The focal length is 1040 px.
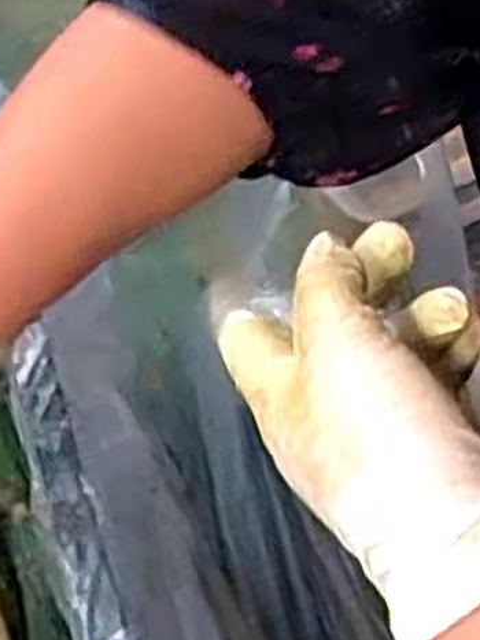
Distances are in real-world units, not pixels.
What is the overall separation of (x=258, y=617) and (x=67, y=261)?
0.257 m

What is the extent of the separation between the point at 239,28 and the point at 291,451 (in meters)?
0.141

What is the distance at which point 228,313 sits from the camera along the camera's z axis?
375 mm

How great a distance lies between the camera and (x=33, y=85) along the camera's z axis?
35.8 cm

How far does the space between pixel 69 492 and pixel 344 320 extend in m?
0.154

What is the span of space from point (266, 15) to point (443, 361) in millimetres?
135

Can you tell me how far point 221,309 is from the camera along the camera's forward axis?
0.379 metres

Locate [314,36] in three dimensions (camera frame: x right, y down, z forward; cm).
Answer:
(2.5, -9.4, 33.7)

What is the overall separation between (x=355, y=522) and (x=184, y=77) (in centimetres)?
15.4

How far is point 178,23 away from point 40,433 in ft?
0.574

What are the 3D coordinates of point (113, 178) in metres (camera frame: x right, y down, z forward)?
(-0.044, -0.049, 0.362)

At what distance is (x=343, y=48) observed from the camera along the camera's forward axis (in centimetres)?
33.8

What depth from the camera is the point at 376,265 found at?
14.93 inches

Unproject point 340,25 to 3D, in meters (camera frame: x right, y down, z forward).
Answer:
(0.033, -0.096, 0.331)

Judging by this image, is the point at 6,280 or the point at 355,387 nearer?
the point at 355,387

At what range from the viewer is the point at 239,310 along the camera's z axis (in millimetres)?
373

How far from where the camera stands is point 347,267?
0.328 meters

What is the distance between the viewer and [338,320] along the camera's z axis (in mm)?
310

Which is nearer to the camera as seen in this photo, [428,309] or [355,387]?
[355,387]

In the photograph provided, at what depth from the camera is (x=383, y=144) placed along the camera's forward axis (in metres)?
0.389
